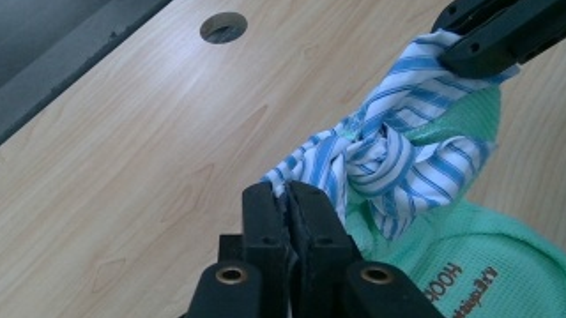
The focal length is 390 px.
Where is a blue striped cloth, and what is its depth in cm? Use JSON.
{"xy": [358, 158], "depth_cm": 11.7}
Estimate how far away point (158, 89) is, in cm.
35.8
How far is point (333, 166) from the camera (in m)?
0.112
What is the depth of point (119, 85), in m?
0.370
